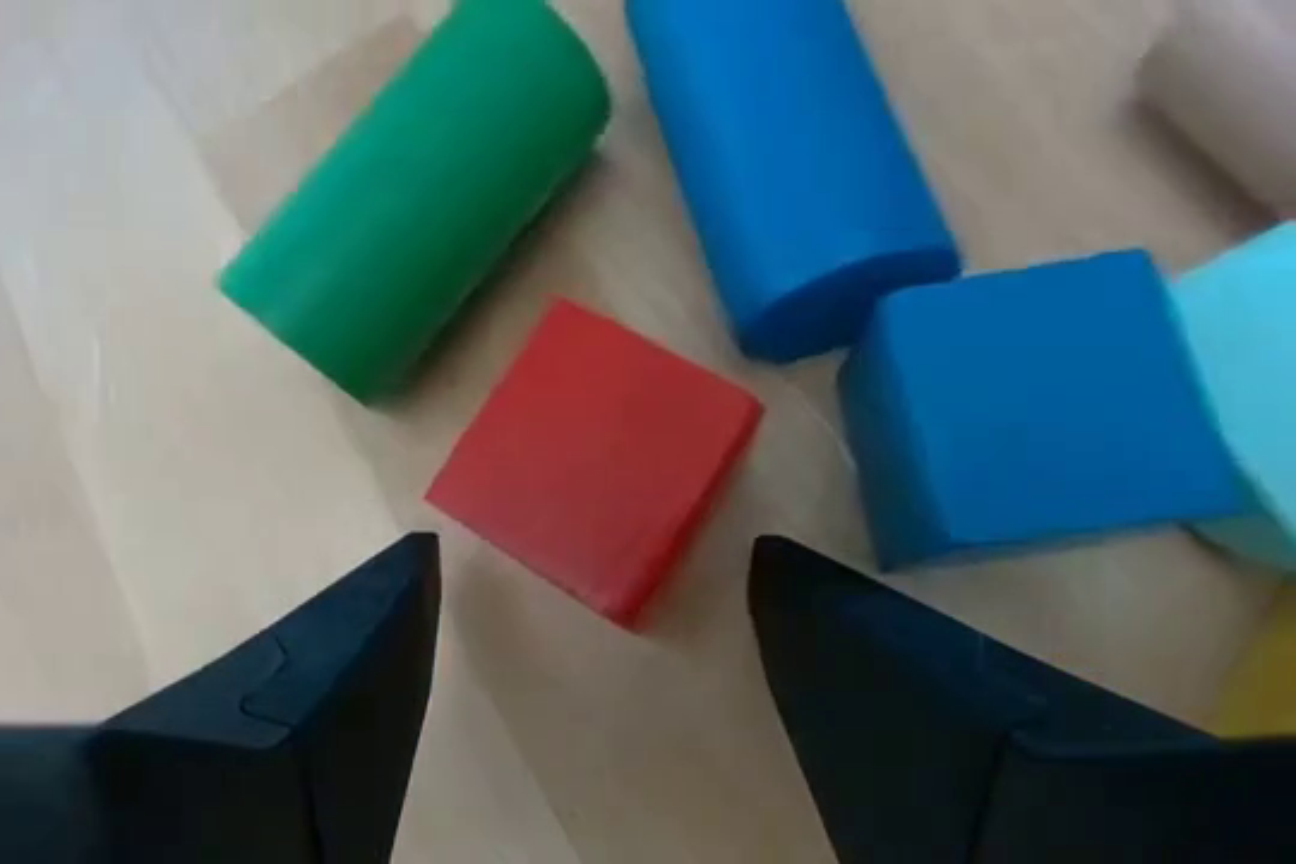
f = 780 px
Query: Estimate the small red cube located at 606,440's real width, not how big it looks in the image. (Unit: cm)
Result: 2.8
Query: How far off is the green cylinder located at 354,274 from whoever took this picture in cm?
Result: 10.6
